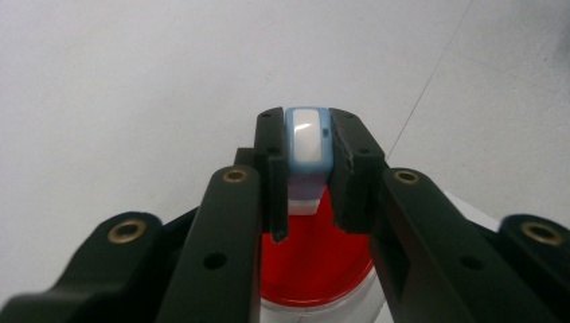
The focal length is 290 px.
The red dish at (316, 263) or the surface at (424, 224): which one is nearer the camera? That would be the surface at (424, 224).
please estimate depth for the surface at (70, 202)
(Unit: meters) Approximately 0.150 meters.
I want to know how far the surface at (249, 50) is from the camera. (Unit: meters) About 0.191 meters.
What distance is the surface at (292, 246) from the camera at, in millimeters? 128 millimeters or so.
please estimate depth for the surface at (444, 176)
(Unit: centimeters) Close to 15.5 centimeters.
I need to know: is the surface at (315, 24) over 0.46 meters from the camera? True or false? false
